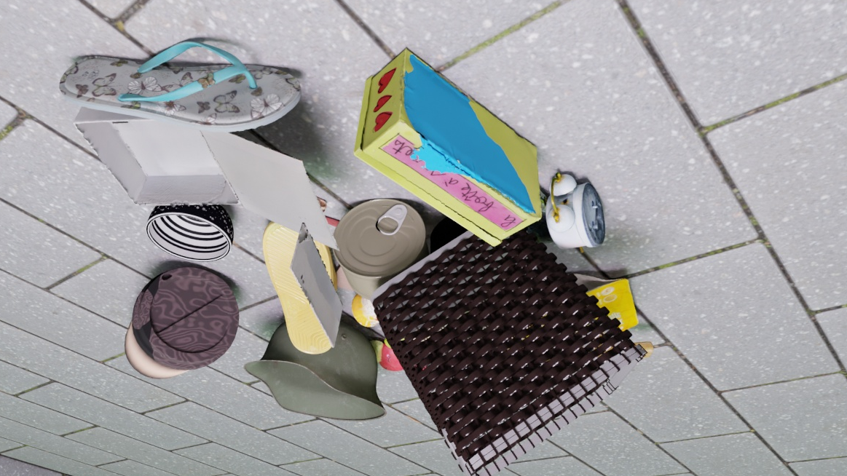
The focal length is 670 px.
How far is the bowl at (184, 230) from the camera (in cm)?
96.0
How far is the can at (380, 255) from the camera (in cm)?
92.5
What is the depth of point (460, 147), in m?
0.71
